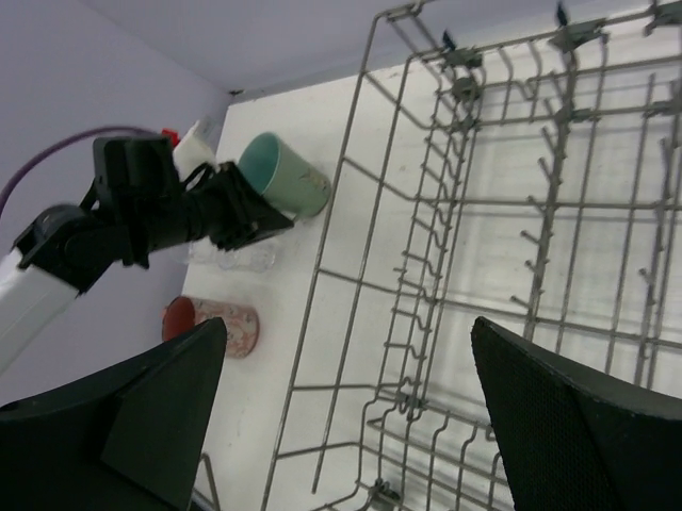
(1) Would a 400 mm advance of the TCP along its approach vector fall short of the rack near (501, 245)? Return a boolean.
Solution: false
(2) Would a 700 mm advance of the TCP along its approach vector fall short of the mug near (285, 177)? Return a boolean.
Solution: false
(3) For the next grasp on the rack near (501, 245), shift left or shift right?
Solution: Looks like right.
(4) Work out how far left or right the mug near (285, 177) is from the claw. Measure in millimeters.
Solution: I'd say 83 mm left.
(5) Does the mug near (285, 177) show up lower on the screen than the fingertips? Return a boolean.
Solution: False.
